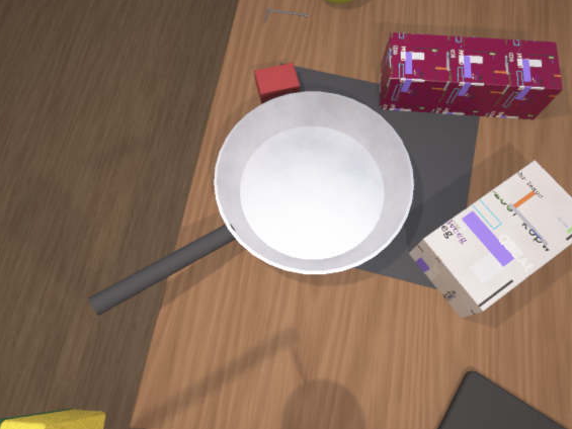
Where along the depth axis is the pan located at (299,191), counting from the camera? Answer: 0.577m.
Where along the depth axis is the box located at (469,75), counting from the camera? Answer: 0.554m.
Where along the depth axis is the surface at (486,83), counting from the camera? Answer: 0.550m.
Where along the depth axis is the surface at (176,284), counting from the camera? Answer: 0.544m.
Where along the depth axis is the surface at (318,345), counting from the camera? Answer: 0.519m.
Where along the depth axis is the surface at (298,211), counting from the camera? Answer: 0.568m.
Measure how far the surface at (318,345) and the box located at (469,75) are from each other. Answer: 0.376m.
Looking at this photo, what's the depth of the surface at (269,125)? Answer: 0.594m.
